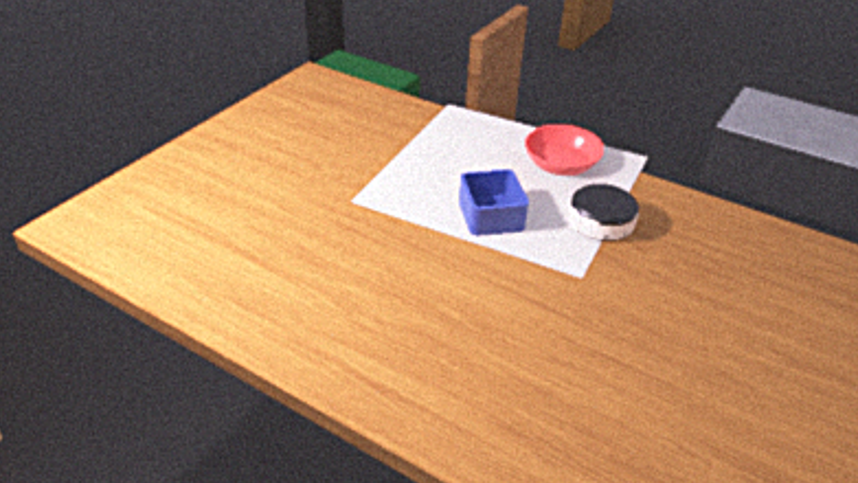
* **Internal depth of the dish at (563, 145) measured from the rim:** 2.3 cm
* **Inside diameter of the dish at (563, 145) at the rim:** 10.5 cm
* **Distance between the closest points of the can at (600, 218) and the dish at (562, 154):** 5.1 cm
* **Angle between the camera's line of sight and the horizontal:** 39°
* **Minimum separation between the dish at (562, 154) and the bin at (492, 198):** 6.8 cm
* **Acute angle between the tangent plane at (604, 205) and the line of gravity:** 89°
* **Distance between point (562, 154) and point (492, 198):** 15.9 cm
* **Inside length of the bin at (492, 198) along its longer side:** 7.4 cm
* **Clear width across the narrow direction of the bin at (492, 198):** 6.4 cm
